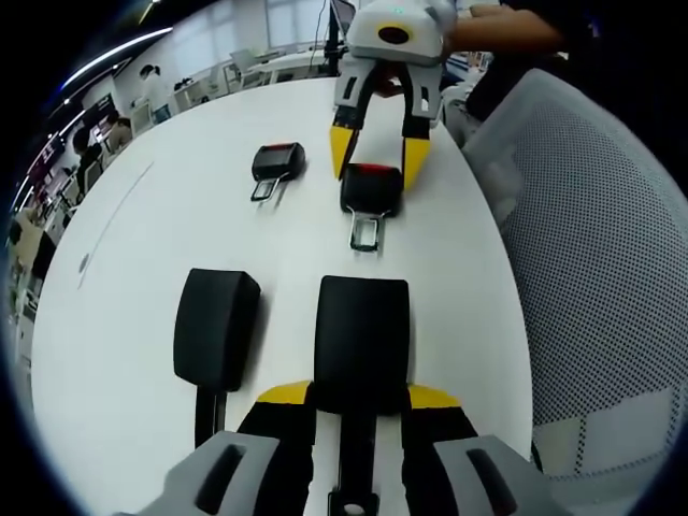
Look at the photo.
The spot at (276, 434) appears at a camera distance of 2.4 in.
In camera coordinates, the spot at (352, 253) has a depth of 6.8 in.
The distance from the camera to the spot at (217, 267) is 6.5 in.
